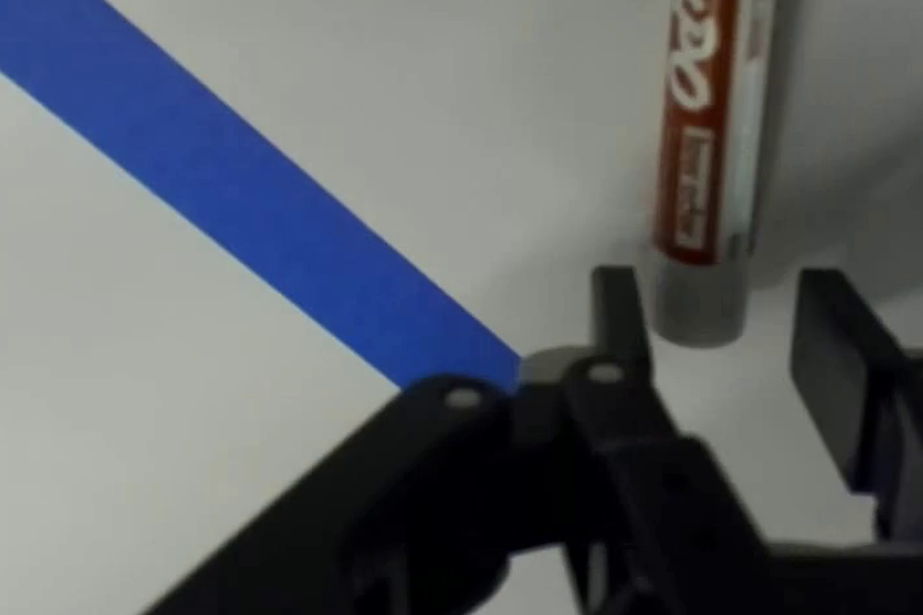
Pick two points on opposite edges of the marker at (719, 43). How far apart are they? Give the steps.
Physical size ~ 1.7 cm
Edges: (668, 37), (772, 50)
Size in the image = sqrt((772 - 668)**2 + (50 - 37)**2) = 105 px
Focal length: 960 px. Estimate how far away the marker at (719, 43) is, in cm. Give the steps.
Depth = focal length * physical size / size in the image = 960 * 1.7 / 105 = 15.5 cm
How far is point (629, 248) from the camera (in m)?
0.182
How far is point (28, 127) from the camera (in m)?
0.169
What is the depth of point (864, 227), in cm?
18.0
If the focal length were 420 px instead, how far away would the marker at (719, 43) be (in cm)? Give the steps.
Depth = focal length * physical size / size in the image = 420 * 1.7 / 105 = 6.8 cm
